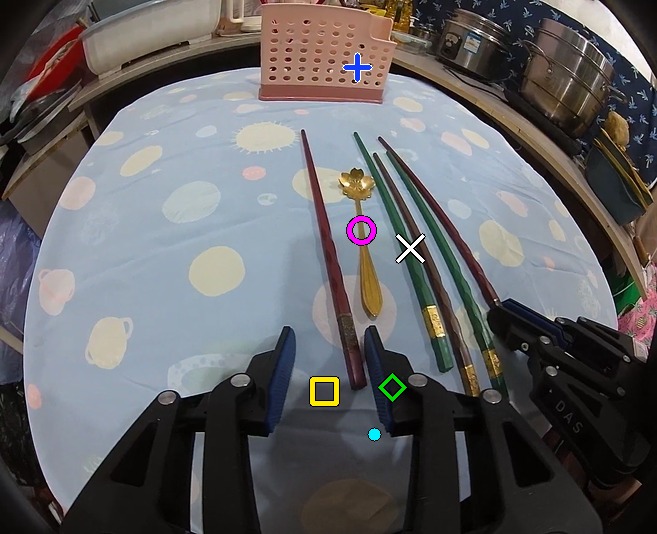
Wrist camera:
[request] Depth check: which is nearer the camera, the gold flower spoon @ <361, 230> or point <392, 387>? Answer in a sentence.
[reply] Point <392, 387> sits closer.
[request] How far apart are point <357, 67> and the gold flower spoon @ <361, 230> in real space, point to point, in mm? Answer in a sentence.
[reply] I get 268 millimetres.
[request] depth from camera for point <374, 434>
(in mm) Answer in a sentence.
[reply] Its depth is about 104 millimetres.
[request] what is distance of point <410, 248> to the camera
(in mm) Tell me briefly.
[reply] Somewhere near 166 millimetres.
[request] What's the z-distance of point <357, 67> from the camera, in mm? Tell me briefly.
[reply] Maybe 266 millimetres.
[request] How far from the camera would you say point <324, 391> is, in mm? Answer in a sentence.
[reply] It's roughly 114 millimetres from the lens.
